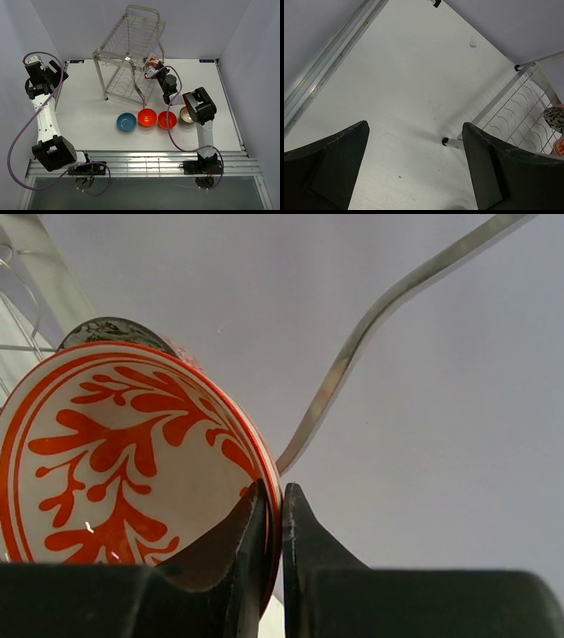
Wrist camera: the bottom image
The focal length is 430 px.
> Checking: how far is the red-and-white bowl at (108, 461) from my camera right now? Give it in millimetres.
176 millimeters from the camera.
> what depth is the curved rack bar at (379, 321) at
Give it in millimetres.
About 247 millimeters from the camera.
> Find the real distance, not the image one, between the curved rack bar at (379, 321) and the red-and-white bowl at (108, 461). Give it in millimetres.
It's about 165 millimeters.
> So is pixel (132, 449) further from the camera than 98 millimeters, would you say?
yes
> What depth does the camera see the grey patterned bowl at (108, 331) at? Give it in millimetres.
225 millimeters, roughly.
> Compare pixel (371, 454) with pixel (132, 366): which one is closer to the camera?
pixel (132, 366)
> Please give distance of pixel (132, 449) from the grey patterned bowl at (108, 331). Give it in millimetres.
About 81 millimeters, straight-line.
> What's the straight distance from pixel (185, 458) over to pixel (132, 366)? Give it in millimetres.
It's about 44 millimeters.
